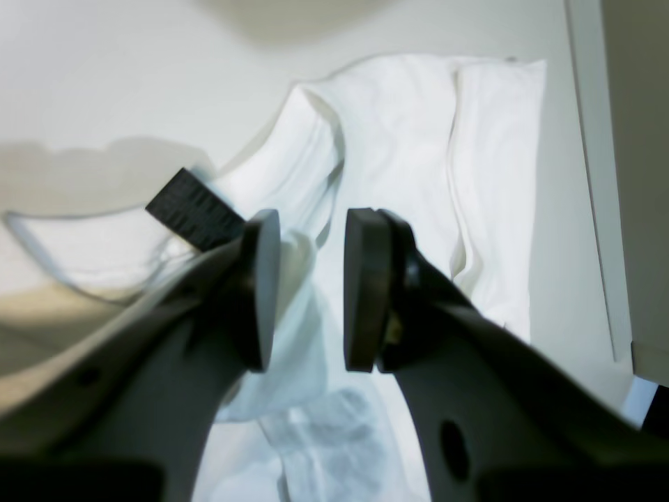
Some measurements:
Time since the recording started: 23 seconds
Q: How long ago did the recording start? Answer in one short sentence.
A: The recording started 23 seconds ago.
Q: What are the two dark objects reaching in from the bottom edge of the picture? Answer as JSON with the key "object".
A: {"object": "gripper fingers"}
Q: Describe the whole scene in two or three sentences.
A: Crumpled fabric in white, pale blue and tan lies on a smooth, light-colored surface, with a small black piece resting among the folds. Two dark gripper fingers reach in from the bottom of the picture. A grey panel or edge runs along the right side.
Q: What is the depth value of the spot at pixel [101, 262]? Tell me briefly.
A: Close to 12.9 cm.
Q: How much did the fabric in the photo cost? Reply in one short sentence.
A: I can't tell its price from the photo.
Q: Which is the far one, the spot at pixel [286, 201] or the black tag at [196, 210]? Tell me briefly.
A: That's the spot at pixel [286, 201].
